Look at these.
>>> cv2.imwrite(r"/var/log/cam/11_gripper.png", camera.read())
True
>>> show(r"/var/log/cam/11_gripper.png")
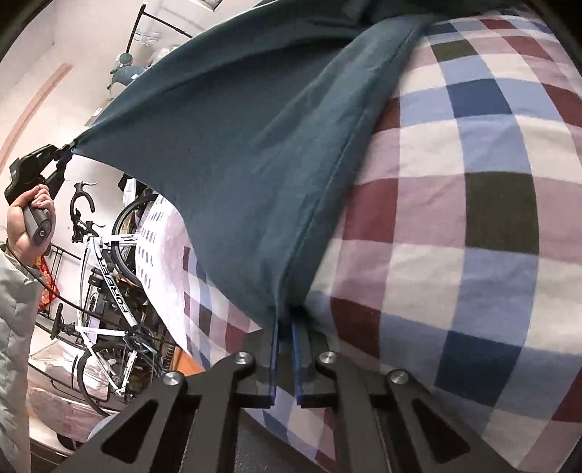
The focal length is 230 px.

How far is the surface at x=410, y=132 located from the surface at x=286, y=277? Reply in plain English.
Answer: It's about 3.5 in.
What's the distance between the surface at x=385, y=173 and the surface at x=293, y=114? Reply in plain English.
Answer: Just about 2.9 in.
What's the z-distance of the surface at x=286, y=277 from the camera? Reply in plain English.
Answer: Maybe 4.2 in.
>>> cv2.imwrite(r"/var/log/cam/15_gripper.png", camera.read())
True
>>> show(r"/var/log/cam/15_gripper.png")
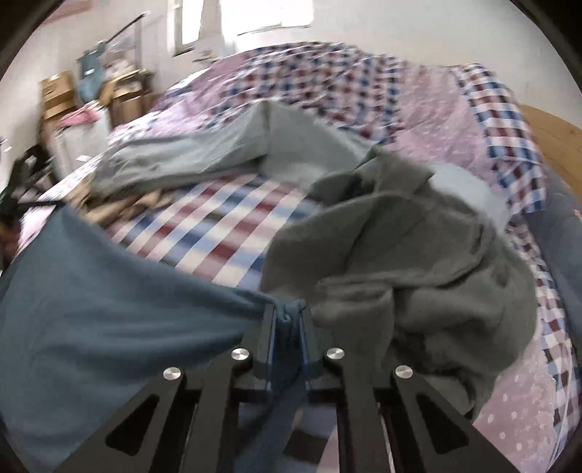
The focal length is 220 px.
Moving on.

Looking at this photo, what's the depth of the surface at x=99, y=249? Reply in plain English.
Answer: Looks like 7.8 in.
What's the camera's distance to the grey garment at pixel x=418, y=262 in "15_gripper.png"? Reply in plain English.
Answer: It's roughly 6.4 in from the lens.
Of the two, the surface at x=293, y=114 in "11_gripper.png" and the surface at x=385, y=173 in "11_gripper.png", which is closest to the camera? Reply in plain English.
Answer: The surface at x=385, y=173 in "11_gripper.png" is closer.
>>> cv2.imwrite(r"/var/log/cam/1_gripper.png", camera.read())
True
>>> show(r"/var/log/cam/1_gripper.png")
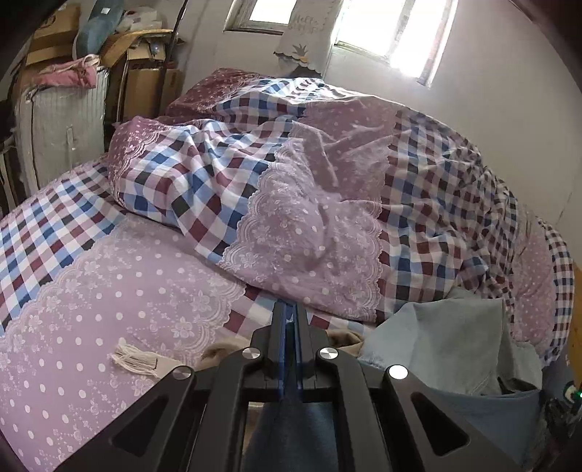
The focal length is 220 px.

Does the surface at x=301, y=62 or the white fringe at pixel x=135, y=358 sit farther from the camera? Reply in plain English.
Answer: Farther: the surface at x=301, y=62
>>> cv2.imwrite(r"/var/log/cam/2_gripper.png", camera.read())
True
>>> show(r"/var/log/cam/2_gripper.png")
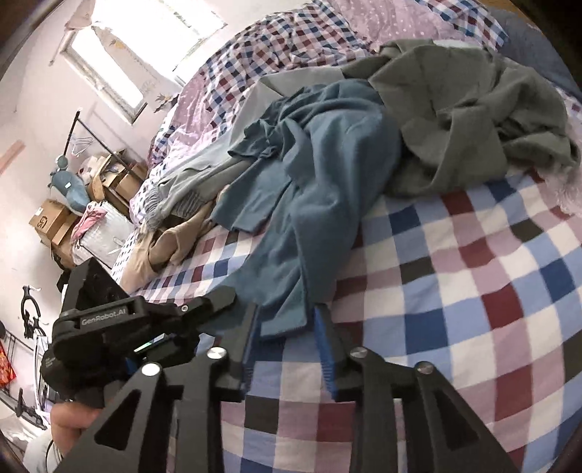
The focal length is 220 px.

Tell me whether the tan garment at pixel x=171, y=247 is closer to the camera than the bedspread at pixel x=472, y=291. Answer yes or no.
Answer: No.
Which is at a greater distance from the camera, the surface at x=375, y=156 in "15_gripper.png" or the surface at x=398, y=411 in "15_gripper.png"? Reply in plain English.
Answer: The more distant is the surface at x=375, y=156 in "15_gripper.png".
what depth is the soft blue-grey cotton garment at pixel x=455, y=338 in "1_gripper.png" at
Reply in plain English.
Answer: Close to 9.9 in.
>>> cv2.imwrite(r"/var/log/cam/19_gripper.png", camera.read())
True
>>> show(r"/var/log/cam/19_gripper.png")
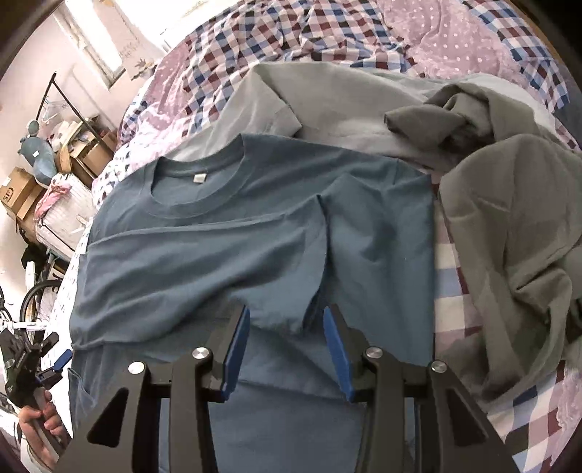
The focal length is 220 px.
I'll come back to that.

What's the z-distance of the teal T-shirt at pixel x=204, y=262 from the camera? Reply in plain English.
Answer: The teal T-shirt at pixel x=204, y=262 sits about 8.1 in away.
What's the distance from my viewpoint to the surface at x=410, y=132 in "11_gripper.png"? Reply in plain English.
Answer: Roughly 3.3 in from the viewpoint.
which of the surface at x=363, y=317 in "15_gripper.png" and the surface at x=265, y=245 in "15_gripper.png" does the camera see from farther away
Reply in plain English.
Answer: My answer is the surface at x=265, y=245 in "15_gripper.png".
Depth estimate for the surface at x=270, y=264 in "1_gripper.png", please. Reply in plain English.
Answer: Roughly 11.7 in from the viewpoint.
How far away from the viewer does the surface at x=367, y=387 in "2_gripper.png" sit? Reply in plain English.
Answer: I'd estimate 2.4 in.
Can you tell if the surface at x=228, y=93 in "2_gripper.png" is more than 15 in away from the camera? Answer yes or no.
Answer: Yes.
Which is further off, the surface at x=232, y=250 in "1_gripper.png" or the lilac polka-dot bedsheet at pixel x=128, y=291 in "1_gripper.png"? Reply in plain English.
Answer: The surface at x=232, y=250 in "1_gripper.png" is the farther one.
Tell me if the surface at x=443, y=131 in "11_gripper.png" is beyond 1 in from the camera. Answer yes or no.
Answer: Yes.
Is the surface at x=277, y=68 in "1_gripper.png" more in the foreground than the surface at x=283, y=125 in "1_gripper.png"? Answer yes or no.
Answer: No.
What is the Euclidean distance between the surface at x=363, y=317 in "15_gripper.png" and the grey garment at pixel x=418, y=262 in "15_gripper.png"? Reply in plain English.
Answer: Close to 3.1 in.
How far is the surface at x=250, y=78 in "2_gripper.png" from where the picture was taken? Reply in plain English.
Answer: The surface at x=250, y=78 in "2_gripper.png" sits about 21.2 in away.
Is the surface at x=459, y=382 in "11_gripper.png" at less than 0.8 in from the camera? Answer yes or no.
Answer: No.
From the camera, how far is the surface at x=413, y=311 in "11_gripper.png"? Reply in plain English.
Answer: Roughly 2.7 in.
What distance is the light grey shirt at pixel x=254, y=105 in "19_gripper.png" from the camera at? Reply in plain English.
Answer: 10.2 in, roughly.
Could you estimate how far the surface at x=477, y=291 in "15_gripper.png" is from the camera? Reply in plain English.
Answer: The depth is 4.5 in.
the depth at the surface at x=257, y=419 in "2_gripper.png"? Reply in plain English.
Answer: Close to 4.4 in.
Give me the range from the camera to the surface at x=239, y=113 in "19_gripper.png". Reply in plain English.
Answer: It's 10.9 in away.
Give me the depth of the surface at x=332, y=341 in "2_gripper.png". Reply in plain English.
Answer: 3.4 in.
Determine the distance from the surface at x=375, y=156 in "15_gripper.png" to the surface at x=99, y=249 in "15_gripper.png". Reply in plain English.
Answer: My estimate is 13.3 in.
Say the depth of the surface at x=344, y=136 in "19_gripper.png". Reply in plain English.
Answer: It's roughly 9.8 in from the lens.
